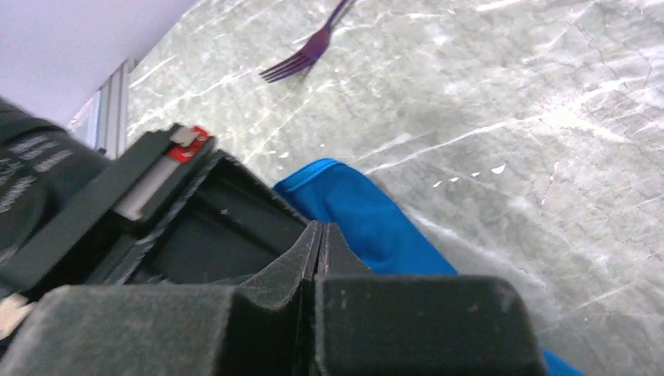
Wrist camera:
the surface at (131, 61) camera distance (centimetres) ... 49.2
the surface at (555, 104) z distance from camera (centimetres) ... 15.7
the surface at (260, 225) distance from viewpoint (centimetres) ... 16.1
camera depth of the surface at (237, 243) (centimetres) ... 15.5
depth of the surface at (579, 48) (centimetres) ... 16.0
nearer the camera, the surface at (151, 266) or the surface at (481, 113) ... surface at (151, 266)
